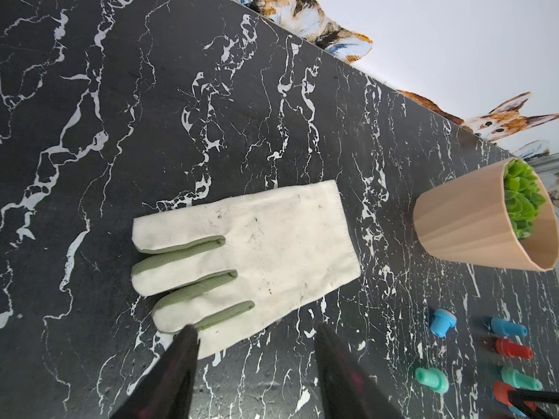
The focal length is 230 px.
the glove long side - 250 millimeters.
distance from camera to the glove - 254 millimeters.
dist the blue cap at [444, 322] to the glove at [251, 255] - 317 millimeters.
